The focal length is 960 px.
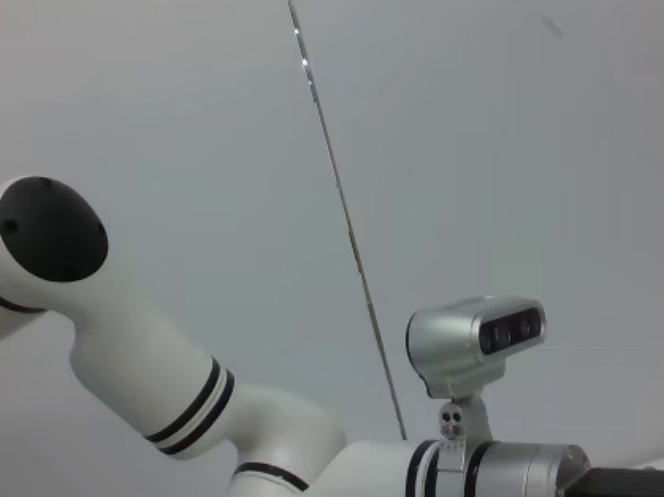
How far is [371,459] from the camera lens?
565mm

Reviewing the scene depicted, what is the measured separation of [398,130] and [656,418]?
37.1 centimetres

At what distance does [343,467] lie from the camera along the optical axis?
1.866ft

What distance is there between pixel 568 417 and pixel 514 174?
236 mm

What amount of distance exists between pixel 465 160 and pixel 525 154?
0.192ft

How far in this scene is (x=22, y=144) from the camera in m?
0.846

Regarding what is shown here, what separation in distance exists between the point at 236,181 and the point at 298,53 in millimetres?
130

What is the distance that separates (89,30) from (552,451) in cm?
55.9

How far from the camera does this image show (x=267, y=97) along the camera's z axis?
0.870 m

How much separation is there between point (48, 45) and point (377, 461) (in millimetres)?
499

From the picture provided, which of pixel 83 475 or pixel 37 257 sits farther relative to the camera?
pixel 83 475

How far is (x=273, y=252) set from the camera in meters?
0.875

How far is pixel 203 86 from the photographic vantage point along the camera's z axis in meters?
0.863

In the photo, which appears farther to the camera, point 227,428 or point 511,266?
point 511,266

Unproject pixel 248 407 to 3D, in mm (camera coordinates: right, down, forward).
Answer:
(-50, 95, 577)

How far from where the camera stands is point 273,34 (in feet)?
2.851

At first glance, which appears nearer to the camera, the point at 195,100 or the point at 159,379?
the point at 159,379

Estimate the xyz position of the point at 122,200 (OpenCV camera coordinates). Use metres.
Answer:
(-0.186, -0.043, 0.857)

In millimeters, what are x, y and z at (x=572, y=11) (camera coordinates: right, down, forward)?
(228, -225, 901)

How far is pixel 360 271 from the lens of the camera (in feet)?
2.910

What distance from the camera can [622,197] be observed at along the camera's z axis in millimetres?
913
